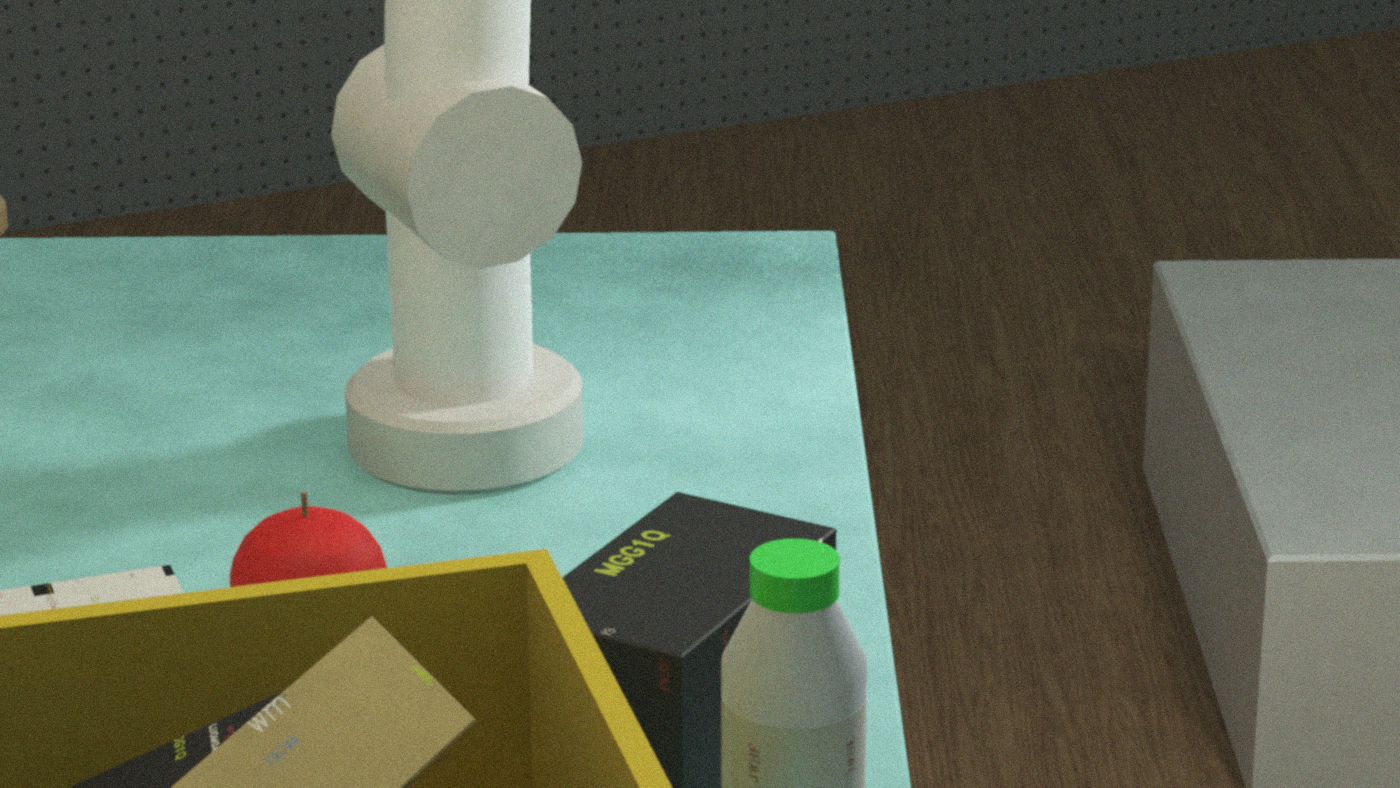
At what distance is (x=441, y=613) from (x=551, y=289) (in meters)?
0.58

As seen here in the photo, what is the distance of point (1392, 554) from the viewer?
264.0 cm

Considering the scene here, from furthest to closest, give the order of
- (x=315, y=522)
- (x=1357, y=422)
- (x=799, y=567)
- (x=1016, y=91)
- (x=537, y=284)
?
1. (x=1016, y=91)
2. (x=1357, y=422)
3. (x=537, y=284)
4. (x=315, y=522)
5. (x=799, y=567)

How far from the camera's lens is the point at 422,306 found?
4.704 ft

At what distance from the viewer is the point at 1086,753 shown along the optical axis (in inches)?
110.69

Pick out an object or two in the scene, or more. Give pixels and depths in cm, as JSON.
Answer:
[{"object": "bottle", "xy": [794, 677], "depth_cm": 109.3}]

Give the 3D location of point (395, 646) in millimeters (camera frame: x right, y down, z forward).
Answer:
(-95, 79, 1032)

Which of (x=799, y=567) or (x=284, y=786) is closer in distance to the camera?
(x=284, y=786)

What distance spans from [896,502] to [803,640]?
2.19m

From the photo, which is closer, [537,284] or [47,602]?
[47,602]

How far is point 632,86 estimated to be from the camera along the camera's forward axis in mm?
4275

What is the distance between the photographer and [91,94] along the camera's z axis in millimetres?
3980

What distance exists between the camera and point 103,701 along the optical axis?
42.84 inches

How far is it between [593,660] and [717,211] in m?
3.02

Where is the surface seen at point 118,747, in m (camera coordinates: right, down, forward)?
(-0.193, 0.117, 1.096)

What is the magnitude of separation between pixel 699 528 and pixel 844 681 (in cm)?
15.8

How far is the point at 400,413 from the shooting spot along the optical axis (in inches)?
56.67

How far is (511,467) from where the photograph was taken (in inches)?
56.74
